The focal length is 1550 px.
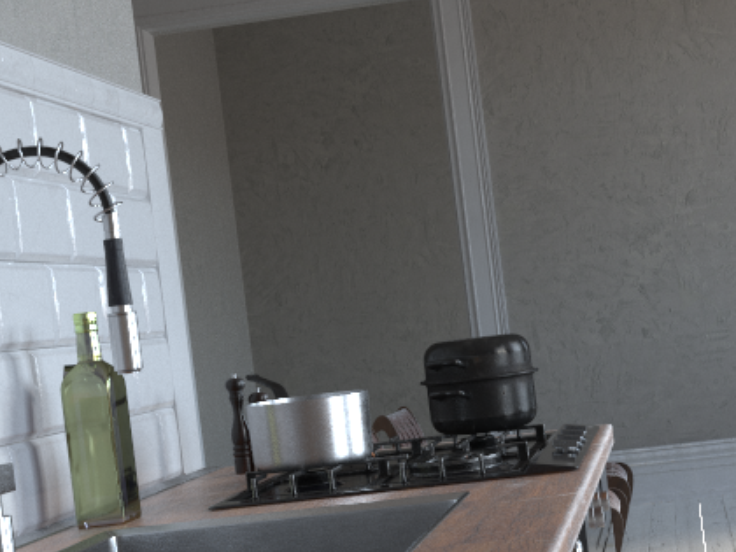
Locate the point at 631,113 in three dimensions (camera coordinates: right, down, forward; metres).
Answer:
(1.34, -0.83, 7.85)

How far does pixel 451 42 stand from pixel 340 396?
19.7 feet

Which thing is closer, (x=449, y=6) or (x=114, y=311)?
(x=114, y=311)

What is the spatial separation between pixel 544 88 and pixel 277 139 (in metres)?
3.08

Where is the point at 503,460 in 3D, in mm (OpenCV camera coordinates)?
(198, 268, 2250)

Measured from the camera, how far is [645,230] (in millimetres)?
7835

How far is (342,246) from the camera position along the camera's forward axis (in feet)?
34.6

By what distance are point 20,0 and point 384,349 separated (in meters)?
8.18

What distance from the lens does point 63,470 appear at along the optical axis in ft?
7.19

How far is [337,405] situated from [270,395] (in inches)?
335

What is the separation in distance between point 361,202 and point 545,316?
2846 millimetres

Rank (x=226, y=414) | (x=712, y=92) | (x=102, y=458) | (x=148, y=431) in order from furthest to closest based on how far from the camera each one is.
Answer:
(x=226, y=414) > (x=712, y=92) > (x=148, y=431) > (x=102, y=458)

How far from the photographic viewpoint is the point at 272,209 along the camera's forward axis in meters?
10.6

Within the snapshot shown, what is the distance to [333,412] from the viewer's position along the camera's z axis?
7.08 ft

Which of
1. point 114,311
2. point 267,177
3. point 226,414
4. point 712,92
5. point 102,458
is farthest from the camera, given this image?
point 267,177

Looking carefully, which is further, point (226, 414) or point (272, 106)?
point (272, 106)

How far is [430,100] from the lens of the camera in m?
10.4

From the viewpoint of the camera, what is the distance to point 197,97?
10190 millimetres

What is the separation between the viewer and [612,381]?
25.8 feet

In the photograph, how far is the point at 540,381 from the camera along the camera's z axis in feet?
26.0

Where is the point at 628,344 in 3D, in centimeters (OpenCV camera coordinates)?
(133, 35, 785)

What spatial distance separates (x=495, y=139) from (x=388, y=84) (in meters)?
2.62

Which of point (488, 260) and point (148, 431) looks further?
point (488, 260)
